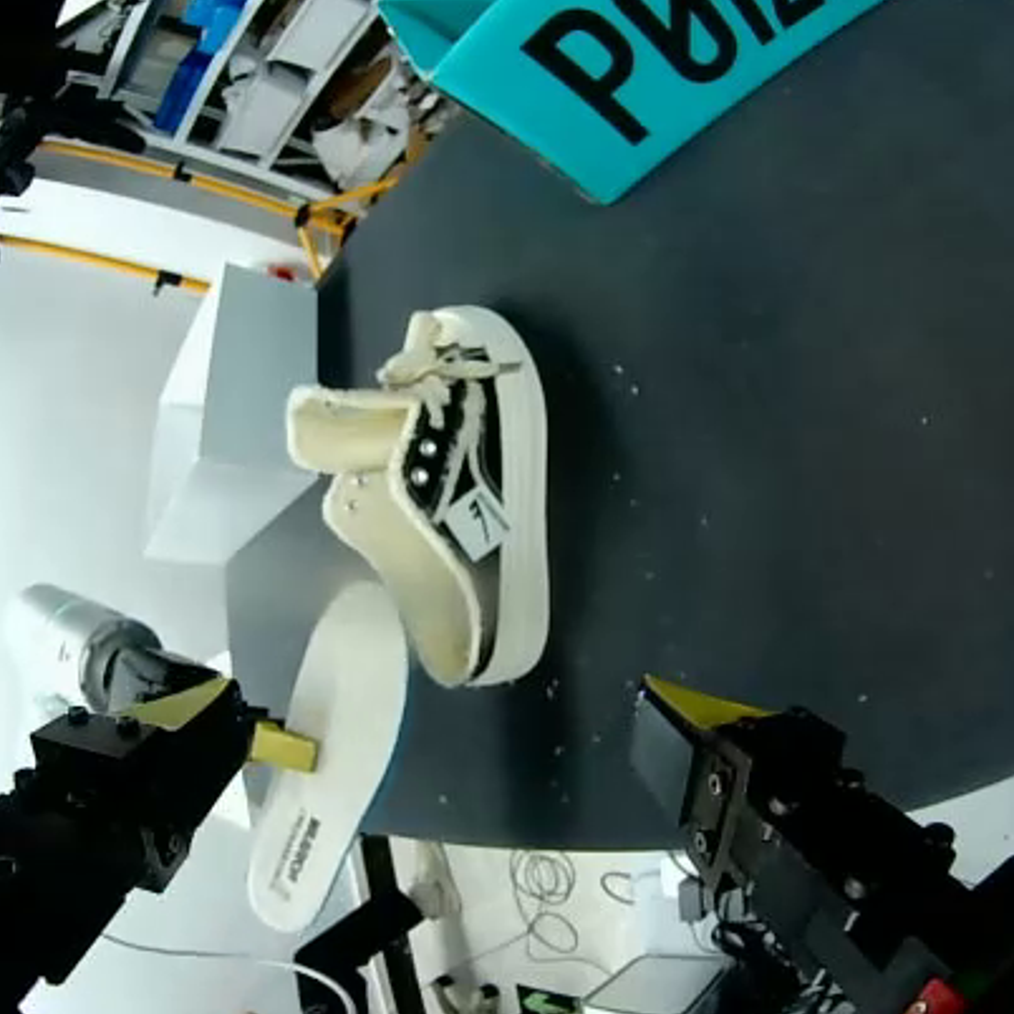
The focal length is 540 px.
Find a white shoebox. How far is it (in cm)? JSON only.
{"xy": [223, 477], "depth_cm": 55.1}
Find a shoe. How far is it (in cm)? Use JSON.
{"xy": [430, 457], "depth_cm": 29.4}
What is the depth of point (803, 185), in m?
0.200
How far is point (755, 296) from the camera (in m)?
0.227
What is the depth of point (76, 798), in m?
0.062
